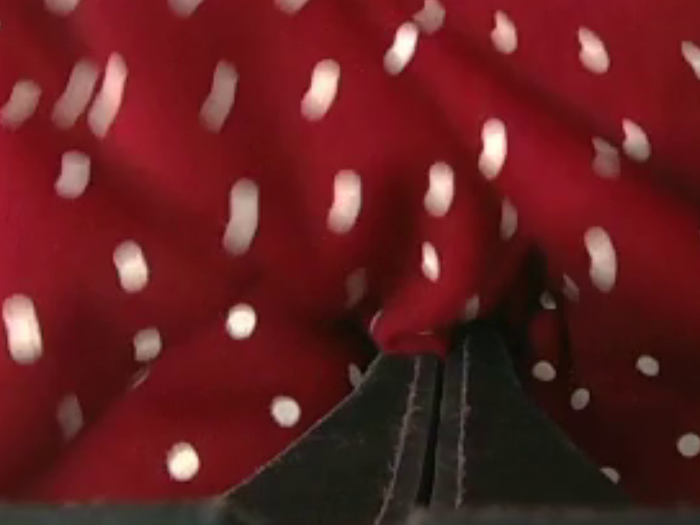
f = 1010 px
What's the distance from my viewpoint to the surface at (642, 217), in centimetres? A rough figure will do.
13
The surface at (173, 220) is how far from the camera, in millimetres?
140
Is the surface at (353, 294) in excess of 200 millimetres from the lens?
no
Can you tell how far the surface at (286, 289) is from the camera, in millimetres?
143
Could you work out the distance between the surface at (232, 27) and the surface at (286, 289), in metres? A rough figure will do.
0.04
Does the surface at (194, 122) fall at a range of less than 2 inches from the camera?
no
